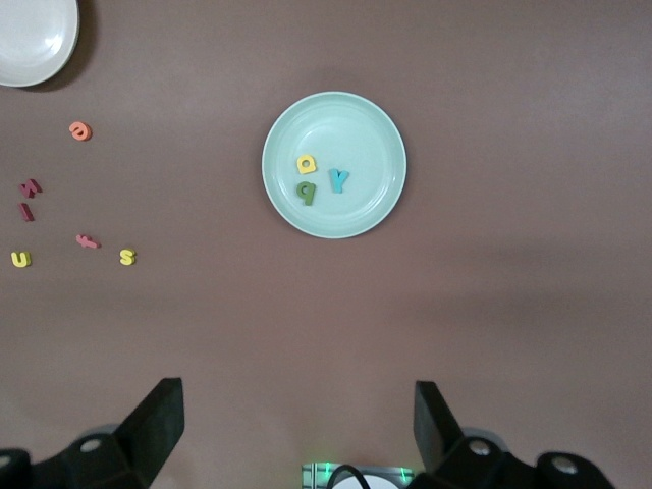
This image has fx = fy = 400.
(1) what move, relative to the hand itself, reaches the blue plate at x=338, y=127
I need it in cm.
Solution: 2.9 centimeters to the right; 17.8 centimeters up; 40.7 centimeters forward
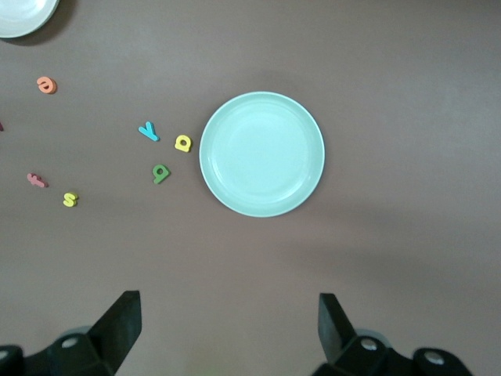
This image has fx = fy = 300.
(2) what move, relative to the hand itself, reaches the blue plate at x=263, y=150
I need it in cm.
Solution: 3.2 centimeters to the right; 8.3 centimeters up; 34.7 centimeters forward
